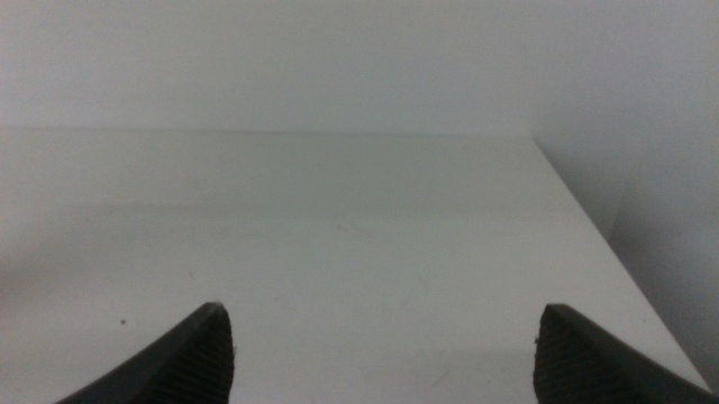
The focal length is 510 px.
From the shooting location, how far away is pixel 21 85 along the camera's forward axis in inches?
24.25

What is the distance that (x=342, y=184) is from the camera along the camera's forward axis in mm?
520

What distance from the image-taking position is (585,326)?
0.336 ft

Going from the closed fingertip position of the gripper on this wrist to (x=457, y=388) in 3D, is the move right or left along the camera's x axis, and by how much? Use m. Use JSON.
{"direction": "right", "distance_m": 0.053}

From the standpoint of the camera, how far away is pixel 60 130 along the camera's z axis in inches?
25.32

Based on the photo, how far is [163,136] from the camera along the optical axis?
2.068 ft

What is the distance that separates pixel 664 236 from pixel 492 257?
313 millimetres

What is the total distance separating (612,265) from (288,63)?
0.402 m

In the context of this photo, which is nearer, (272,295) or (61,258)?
(272,295)

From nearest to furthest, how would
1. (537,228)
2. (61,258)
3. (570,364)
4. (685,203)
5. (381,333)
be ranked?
(570,364) < (381,333) < (61,258) < (537,228) < (685,203)

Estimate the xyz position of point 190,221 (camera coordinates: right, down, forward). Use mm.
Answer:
(-144, 15, 454)

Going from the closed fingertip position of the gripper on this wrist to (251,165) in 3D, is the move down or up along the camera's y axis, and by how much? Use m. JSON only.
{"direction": "up", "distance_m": 0.075}

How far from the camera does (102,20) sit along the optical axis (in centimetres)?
57.6

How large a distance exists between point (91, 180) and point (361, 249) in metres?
0.301

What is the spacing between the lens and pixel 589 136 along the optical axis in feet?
2.093

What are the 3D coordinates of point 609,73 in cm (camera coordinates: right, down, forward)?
(30.2, -15.4, 59.9)

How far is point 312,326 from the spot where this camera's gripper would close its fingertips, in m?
0.227

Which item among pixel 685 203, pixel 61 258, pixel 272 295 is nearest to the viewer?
pixel 272 295

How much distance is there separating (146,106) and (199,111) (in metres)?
0.064

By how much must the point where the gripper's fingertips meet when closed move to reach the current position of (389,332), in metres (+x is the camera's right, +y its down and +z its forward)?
(0.017, 0.052, 0.214)

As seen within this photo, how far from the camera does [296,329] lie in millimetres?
335

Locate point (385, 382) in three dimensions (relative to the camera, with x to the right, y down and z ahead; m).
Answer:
(0.020, 0.104, 0.297)

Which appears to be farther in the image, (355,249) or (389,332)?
(355,249)

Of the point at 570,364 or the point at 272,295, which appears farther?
the point at 272,295

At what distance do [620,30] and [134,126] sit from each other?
0.587 m

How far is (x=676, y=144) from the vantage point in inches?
22.47

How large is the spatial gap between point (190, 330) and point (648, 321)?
0.344 metres
